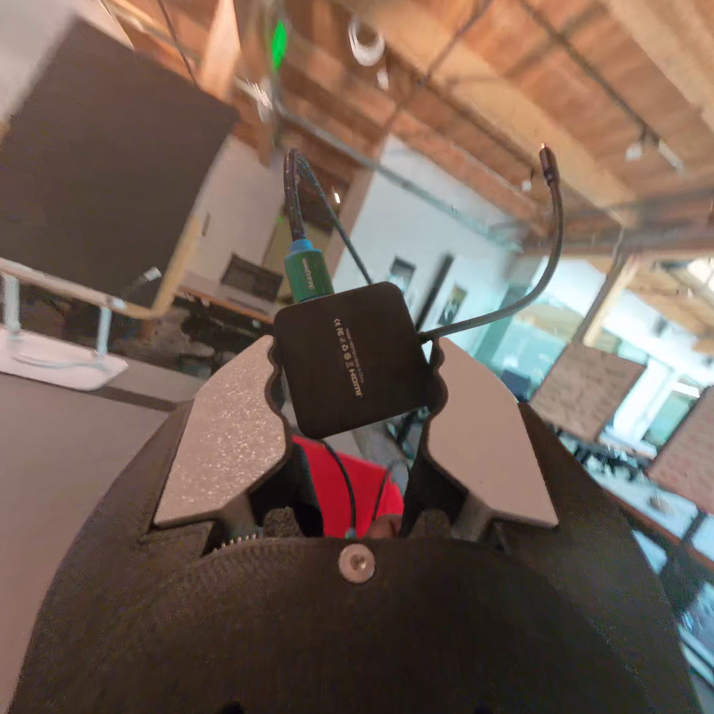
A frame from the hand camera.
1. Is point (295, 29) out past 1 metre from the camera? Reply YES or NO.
YES.
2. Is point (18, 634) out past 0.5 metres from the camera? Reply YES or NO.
NO.
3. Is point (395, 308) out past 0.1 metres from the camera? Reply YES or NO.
YES.
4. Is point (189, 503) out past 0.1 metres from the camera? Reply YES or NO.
NO.
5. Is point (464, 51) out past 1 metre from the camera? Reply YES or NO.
YES.
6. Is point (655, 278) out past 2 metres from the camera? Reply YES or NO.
YES.
